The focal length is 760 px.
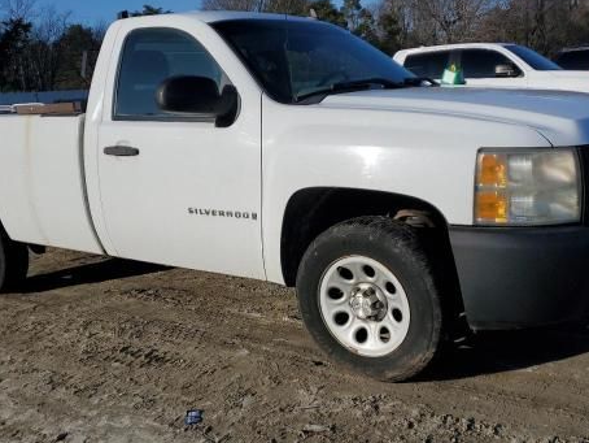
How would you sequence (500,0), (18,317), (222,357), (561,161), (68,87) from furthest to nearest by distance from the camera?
(500,0) → (68,87) → (18,317) → (222,357) → (561,161)

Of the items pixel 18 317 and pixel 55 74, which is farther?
pixel 55 74

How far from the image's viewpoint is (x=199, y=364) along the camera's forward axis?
4299 mm

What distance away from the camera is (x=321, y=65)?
464 centimetres

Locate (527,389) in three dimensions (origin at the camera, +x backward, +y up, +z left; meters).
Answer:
(-3.78, -0.83, -1.15)

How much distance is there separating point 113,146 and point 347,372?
1.98 m

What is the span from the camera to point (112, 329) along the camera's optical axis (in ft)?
16.3

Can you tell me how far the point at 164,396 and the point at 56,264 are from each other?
3496 millimetres

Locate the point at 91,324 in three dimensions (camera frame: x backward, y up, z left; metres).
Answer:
(-5.11, -0.70, 1.38)

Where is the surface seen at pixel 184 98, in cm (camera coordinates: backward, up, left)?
(-402, 65, 58)

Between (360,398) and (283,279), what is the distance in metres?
0.81

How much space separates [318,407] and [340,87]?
185cm

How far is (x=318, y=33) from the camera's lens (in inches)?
198

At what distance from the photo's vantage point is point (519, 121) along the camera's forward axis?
3473 mm

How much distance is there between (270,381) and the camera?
400 cm

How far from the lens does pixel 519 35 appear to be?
41.4 metres

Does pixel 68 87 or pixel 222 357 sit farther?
pixel 68 87

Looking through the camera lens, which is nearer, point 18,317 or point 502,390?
point 502,390

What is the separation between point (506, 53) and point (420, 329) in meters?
10.1

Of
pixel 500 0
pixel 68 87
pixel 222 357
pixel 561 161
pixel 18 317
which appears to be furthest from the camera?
pixel 500 0

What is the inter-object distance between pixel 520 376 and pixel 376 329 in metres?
0.79

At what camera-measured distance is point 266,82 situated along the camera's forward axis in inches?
166

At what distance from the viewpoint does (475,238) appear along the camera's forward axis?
3.43m
